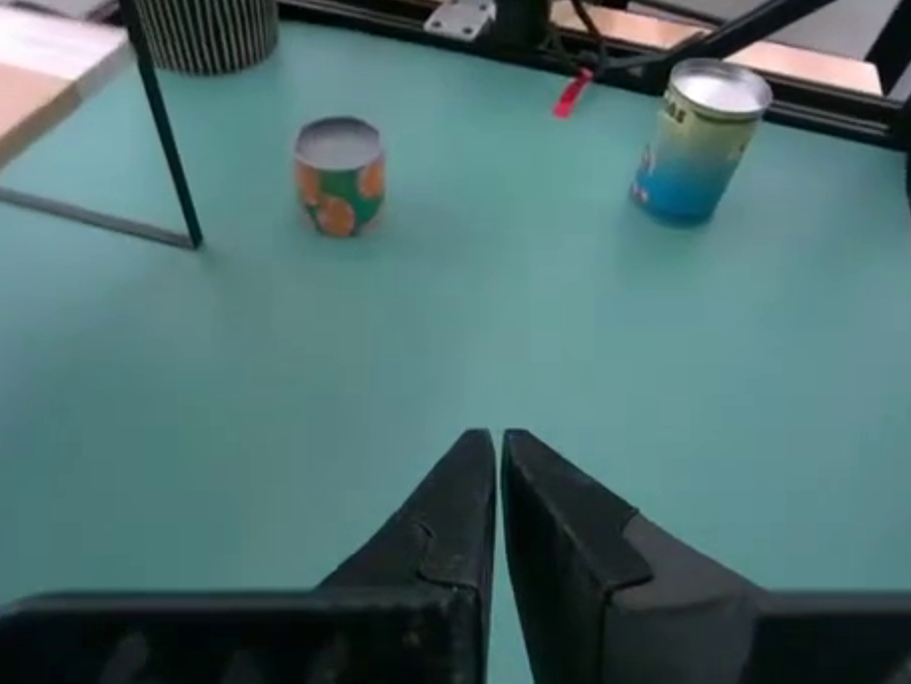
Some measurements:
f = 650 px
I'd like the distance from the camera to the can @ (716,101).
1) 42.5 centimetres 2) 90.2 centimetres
1
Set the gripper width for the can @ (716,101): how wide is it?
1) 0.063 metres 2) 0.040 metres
1
